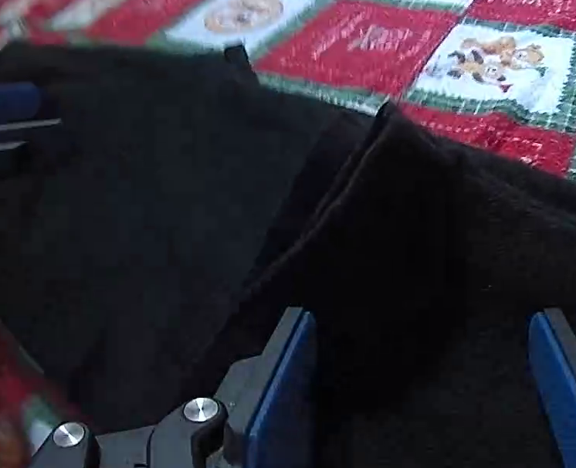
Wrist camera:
Input: How far back from the lens is point x=398, y=167? Tell me briefly.
Output: Close to 5.1 in.
Input: What's the distance from my viewpoint to point x=171, y=122? Tell me briefly.
Output: 8.4 in.
Input: which of point x=504, y=137 and point x=198, y=344 does the camera see from farther away
Tell me briefly.
Output: Farther: point x=504, y=137
Input: For point x=571, y=266 and point x=60, y=335, which is farther from the camera? Tell me briefly.
Output: That's point x=60, y=335.
Input: Estimate the camera's range to point x=114, y=355. Tell me briefly.
Output: The camera is 6.2 in from point x=114, y=355.
